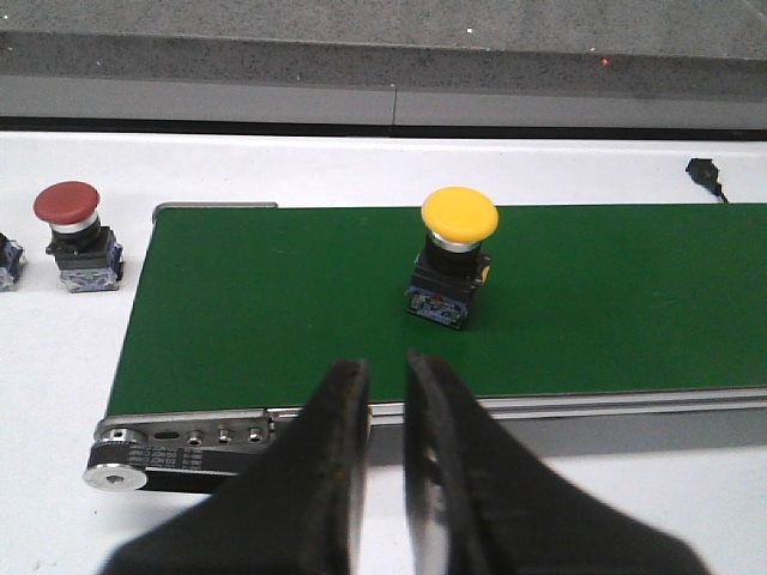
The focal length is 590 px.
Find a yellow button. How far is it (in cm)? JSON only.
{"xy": [459, 215], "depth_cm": 28.8}
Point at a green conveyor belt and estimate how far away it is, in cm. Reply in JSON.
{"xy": [603, 298], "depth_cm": 35.7}
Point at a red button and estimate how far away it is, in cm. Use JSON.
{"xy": [67, 203], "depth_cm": 37.4}
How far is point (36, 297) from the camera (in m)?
0.41
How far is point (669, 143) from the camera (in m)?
0.60
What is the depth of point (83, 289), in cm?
41.6
